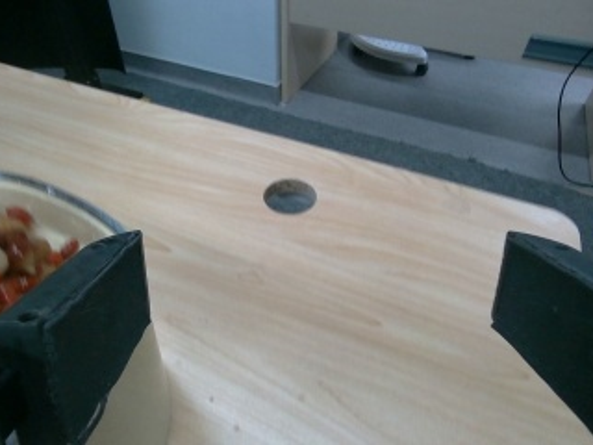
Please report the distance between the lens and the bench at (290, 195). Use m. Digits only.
0.38
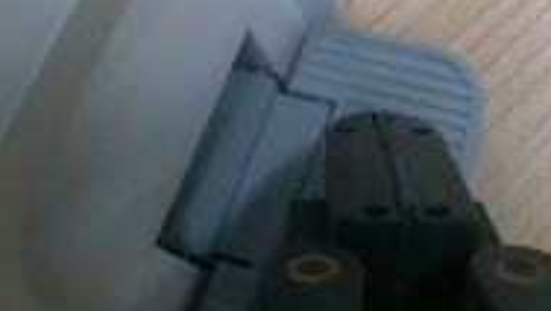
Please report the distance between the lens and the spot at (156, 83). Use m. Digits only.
0.09
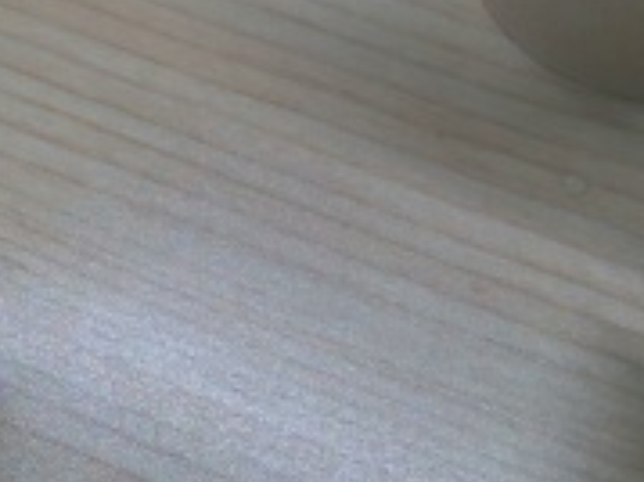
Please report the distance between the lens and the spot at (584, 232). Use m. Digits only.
0.12
